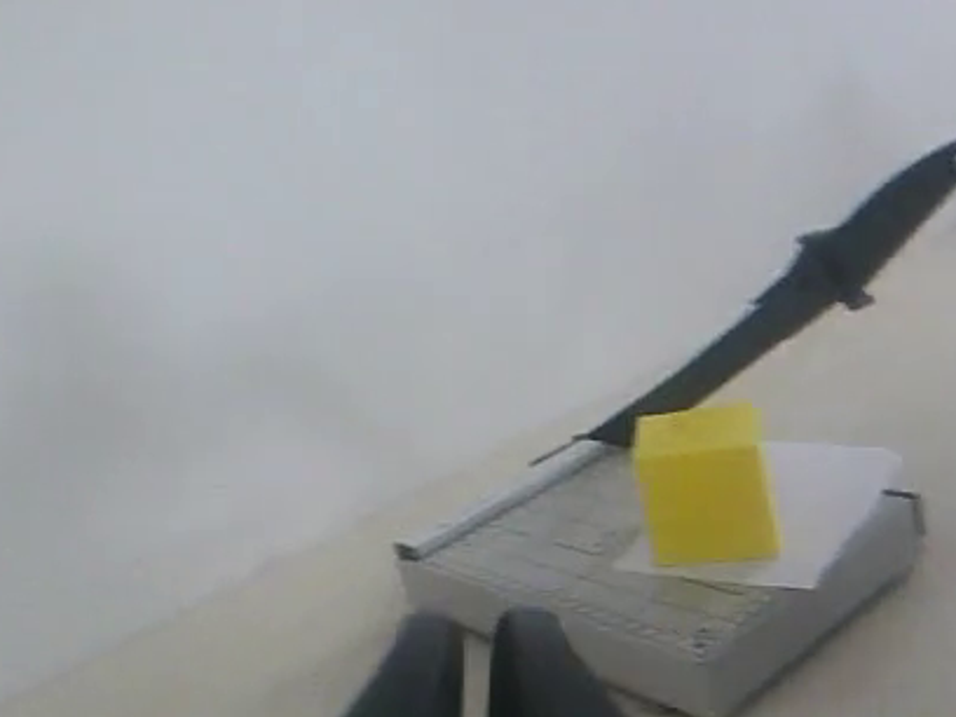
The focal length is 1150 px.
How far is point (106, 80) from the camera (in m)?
0.662
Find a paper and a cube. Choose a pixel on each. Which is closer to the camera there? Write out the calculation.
Paper: pixel (825, 483), depth: about 62.3 cm
Cube: pixel (701, 465), depth: about 55.1 cm
Comparison: 55.1 < 62.3
Closer: cube
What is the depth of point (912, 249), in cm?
115.3
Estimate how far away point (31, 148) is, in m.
0.641
